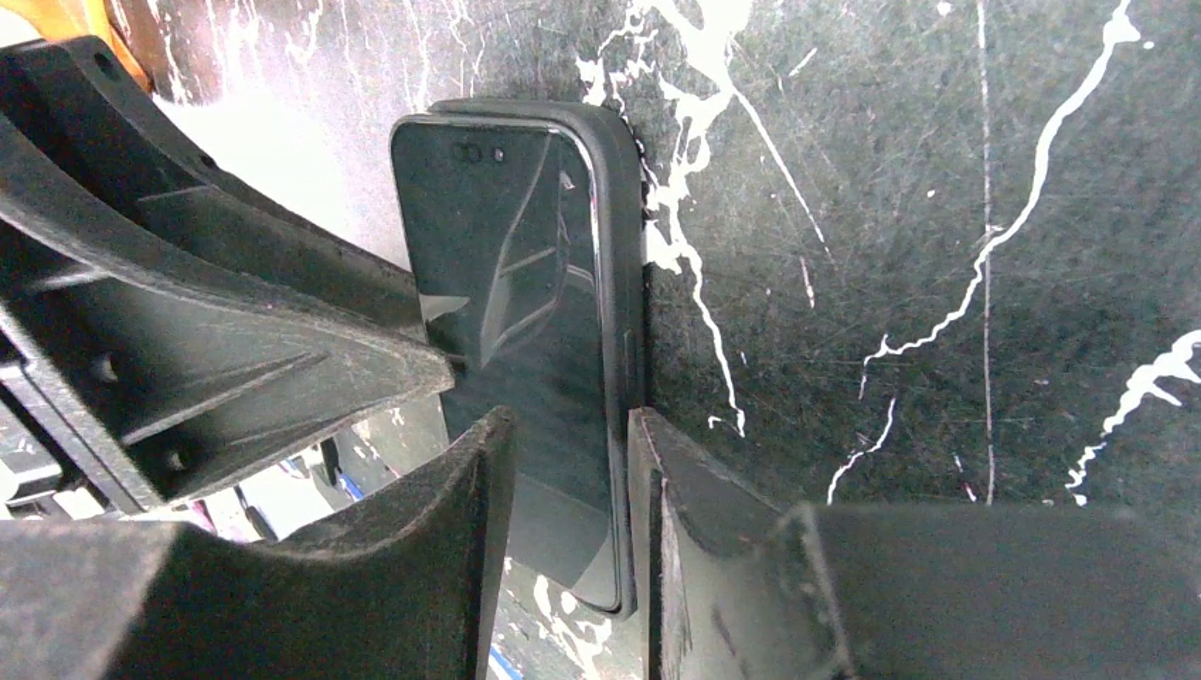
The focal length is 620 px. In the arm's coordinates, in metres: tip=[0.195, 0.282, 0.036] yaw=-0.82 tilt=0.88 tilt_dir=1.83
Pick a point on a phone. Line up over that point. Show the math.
Phone: at (519, 177)
Going straight down, the gripper lands at: (594, 405)
Offset right in the picture ≈ -0.021 m
Offset up in the picture ≈ 0.054 m
Picture right, in the arm's axes = (cos(yaw), sin(yaw)) = (cos(-0.82), sin(-0.82)) = (0.682, -0.731)
Picture up, in the arm's axes = (-sin(yaw), cos(yaw)) = (0.731, 0.682)
Move = offset right × picture right + offset up × picture up = -0.021 × (0.682, -0.731) + 0.054 × (0.731, 0.682) = (0.025, 0.052) m
Target = tip + move = (0.195, 0.282) + (0.025, 0.052) = (0.220, 0.334) m
Length of the move = √(0.025² + 0.052²) = 0.058 m
Lined up to begin with (within 0.02 m)? 0.058 ≥ 0.02, so no
